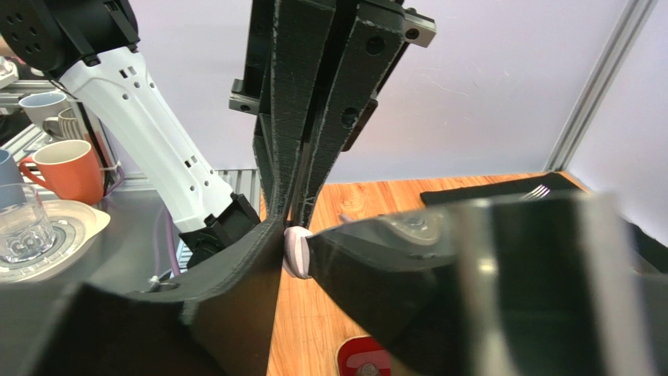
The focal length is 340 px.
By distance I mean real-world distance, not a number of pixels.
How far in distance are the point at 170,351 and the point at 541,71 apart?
33.03 inches

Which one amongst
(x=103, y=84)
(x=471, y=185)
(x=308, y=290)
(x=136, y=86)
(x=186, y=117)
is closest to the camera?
(x=103, y=84)

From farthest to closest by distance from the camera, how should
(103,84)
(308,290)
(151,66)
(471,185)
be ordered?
1. (471,185)
2. (151,66)
3. (308,290)
4. (103,84)

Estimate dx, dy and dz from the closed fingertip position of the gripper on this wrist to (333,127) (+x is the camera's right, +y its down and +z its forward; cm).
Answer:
(0.2, -4.4, 0.1)

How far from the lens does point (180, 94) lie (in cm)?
62.4

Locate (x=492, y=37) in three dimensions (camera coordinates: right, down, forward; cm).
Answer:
(31.2, -28.6, 64.0)

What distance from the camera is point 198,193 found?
372 millimetres

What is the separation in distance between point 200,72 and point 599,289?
665mm

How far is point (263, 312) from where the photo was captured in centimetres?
10.4

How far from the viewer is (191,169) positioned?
36.8cm

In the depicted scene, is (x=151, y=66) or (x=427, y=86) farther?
(x=427, y=86)

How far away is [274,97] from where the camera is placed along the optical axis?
14.2 centimetres

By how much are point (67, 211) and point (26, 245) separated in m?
0.085

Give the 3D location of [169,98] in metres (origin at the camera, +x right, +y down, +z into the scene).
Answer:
(-0.300, -0.164, 0.625)

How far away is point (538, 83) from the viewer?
71.1 cm

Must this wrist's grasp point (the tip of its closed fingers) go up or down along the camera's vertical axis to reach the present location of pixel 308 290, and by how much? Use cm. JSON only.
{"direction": "down", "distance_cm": 13.3}

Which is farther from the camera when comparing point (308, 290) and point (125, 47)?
point (308, 290)

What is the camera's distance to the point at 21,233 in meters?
0.492

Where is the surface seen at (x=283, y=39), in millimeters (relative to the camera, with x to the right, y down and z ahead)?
(-18, -56, 129)

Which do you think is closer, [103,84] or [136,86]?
[103,84]

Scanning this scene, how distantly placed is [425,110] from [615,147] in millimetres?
408

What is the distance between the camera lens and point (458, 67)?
2.182 ft

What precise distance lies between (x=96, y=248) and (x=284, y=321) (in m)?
0.336

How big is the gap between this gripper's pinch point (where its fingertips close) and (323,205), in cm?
50.2

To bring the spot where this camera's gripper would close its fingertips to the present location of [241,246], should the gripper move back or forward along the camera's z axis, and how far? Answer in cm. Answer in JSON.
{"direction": "back", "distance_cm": 4.2}

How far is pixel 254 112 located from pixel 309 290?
34.9 centimetres

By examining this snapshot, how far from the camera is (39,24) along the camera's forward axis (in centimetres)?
27.7
